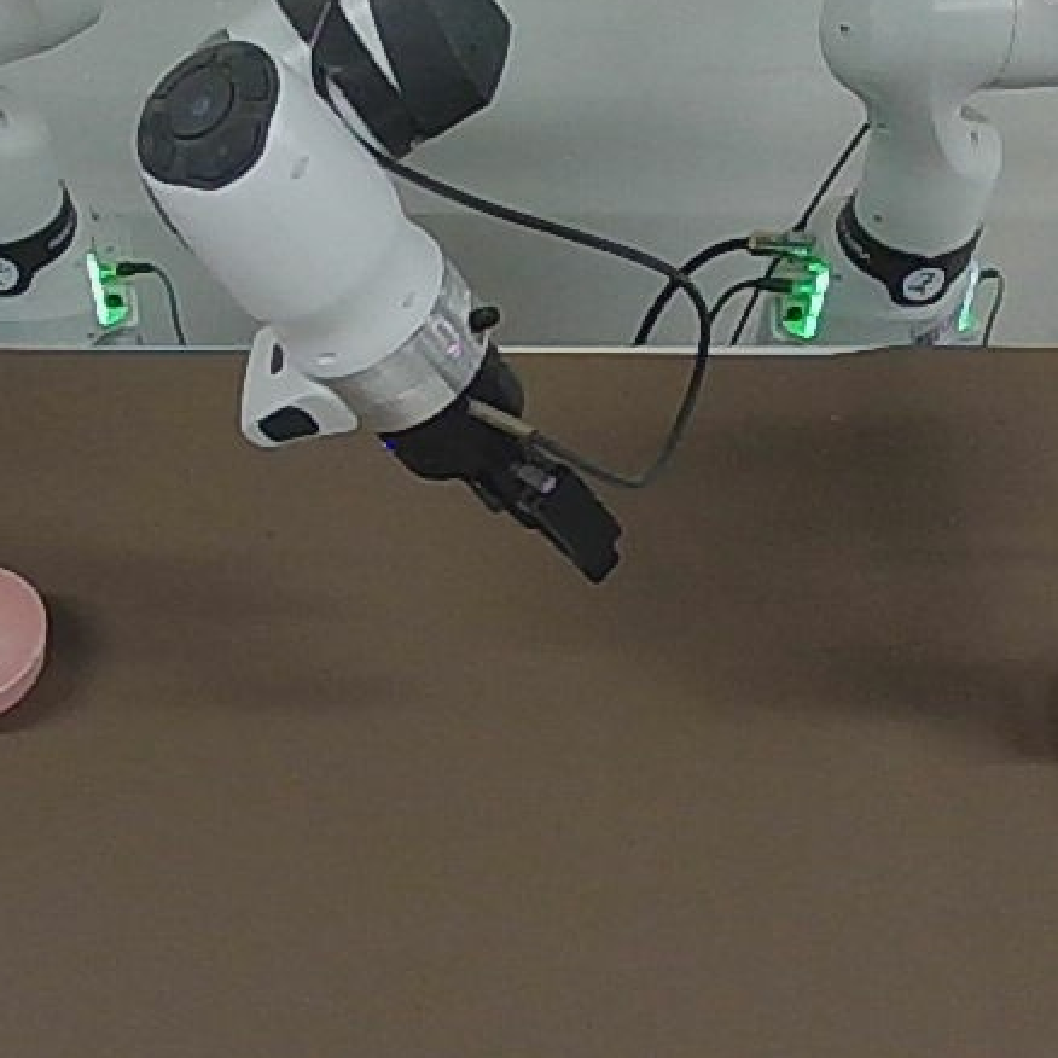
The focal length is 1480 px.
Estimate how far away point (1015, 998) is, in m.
0.914
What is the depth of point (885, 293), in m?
1.330
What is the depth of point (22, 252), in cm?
129.3
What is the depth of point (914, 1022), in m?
0.904
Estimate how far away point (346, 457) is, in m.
1.173
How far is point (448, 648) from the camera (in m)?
1.068
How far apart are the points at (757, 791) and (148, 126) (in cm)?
60.4
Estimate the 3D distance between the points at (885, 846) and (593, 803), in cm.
19.2
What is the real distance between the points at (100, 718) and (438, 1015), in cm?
31.5
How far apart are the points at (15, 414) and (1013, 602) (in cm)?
78.6
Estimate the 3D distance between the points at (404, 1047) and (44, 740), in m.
0.327
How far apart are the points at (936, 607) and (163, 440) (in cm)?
60.4
